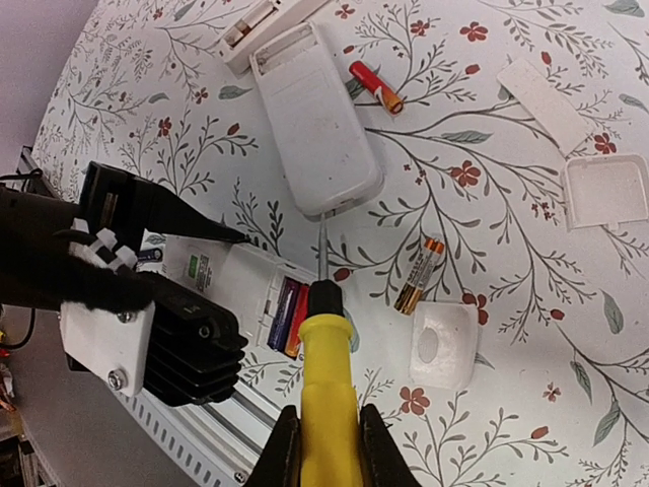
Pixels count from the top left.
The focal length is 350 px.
**Question:** Compare the depth of point (246,390) and point (94,100); which is closer to the camera?
**Answer:** Point (246,390).

**Question:** Find the depth of point (571,326). Measure in mm.
**Answer:** 151 millimeters.

**Question:** How far does the camera sit from point (183,367) in mm?
**Answer:** 94 millimeters.

**Question:** Between point (30,283) and point (391,47), which is at greater depth?
**Answer:** Point (391,47).

**Question:** Give me the range from the camera to point (330,448). Measure in mm.
**Answer:** 70 millimeters.

